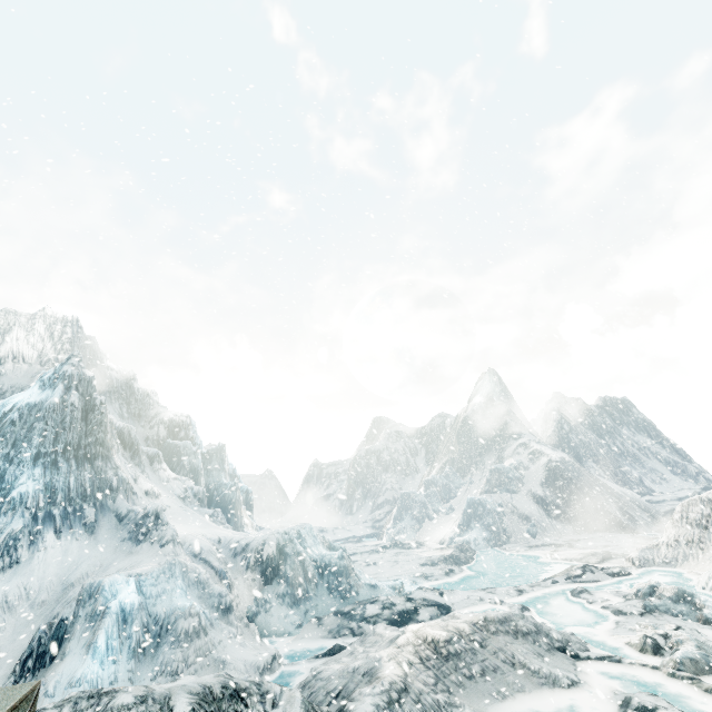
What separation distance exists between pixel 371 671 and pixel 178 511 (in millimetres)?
23440

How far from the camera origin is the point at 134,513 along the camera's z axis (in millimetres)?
24156

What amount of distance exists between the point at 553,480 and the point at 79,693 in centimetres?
5823

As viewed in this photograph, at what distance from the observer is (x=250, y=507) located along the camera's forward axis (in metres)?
43.7

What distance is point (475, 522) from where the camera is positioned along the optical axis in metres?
48.6

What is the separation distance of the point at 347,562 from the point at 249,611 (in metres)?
7.51

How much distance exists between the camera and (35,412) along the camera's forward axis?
24.0 meters

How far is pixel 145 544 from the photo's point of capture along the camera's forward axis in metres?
21.1

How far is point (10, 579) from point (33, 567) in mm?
928

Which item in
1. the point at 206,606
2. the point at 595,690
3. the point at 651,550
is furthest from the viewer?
the point at 651,550

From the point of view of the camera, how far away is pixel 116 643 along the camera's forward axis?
1418cm

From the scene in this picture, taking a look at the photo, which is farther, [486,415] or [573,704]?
[486,415]

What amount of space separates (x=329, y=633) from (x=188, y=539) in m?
11.5

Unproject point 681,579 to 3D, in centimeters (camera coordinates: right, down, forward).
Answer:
(2249, 1542, 2461)

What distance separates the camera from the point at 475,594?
2366 centimetres

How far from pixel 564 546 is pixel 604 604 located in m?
20.9

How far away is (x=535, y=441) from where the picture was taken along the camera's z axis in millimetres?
64562

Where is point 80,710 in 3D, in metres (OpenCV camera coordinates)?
(-6.40, 8.23, 8.27)

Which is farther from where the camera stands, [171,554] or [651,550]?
[651,550]

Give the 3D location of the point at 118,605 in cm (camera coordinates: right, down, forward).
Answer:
(-1008, 1060, 1511)

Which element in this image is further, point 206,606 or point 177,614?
point 206,606

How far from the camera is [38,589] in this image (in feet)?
58.5

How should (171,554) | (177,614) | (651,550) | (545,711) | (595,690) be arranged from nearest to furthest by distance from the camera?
(545,711), (595,690), (177,614), (171,554), (651,550)
